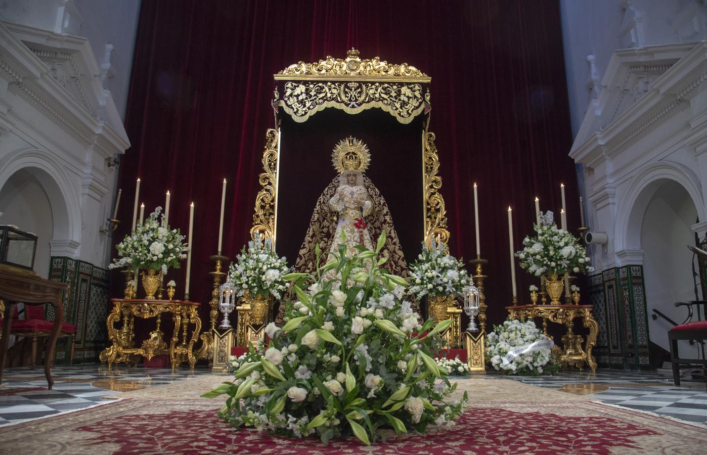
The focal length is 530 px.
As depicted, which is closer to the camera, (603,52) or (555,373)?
(555,373)

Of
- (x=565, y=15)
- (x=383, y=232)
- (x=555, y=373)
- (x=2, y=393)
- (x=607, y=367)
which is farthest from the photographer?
(x=565, y=15)

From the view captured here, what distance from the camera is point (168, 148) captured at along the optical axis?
8258 mm

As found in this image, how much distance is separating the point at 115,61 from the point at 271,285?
4.70 meters

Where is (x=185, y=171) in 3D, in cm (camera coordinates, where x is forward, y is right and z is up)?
(812, -258, 86)

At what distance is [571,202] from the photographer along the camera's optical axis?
27.5ft

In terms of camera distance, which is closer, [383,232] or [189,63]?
[383,232]

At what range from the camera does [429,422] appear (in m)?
2.38

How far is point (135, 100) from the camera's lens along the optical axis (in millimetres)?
8523

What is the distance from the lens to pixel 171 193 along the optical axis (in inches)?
316

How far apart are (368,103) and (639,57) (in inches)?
146

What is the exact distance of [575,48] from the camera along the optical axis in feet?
29.7

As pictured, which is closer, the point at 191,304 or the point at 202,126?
the point at 191,304

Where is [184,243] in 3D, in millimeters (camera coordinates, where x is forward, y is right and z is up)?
(7461, -2396, -226)

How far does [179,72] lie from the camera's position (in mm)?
8578

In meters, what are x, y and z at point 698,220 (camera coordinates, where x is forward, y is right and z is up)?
(7.08, 4.63, 0.10)

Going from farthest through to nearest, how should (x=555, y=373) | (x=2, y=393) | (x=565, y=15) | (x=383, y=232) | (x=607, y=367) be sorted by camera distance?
(x=565, y=15)
(x=607, y=367)
(x=555, y=373)
(x=2, y=393)
(x=383, y=232)

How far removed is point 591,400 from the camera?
3.46 meters

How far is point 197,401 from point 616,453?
2413mm

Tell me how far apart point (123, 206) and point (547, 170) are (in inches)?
264

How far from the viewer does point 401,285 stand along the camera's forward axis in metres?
2.52

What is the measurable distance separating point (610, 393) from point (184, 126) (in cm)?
697

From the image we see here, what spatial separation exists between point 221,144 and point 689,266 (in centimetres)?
729
